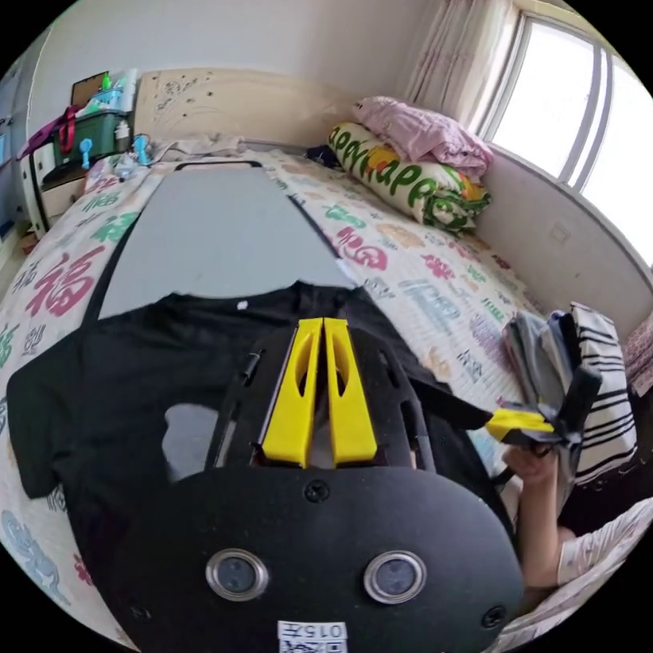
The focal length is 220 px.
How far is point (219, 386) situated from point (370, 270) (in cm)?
50.3

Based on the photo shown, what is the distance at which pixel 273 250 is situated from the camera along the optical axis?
558 millimetres

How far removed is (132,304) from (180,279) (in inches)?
4.59

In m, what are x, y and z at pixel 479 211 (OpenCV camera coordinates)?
(1.096, -0.803, 1.252)

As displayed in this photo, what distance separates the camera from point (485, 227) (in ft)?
4.269

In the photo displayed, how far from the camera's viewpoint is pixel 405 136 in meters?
0.966

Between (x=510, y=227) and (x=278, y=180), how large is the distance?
1.526m

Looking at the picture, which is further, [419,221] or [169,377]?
[419,221]

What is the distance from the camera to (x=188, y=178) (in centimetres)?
83.0

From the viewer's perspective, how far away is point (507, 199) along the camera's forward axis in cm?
107.5

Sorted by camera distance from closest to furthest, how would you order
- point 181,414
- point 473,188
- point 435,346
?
point 181,414
point 435,346
point 473,188

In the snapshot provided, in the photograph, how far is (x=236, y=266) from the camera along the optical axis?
482 mm

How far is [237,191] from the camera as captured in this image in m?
0.793

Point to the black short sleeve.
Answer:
(137, 372)

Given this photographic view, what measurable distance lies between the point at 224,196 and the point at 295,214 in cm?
31.2

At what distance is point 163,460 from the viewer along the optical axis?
216mm

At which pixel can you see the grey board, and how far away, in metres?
[208,237], 0.533 metres

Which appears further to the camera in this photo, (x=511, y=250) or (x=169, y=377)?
(x=511, y=250)

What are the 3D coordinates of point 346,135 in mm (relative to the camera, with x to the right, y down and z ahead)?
(159, -1471, 1349)

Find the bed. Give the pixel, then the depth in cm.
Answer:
(431, 285), 69.8 cm
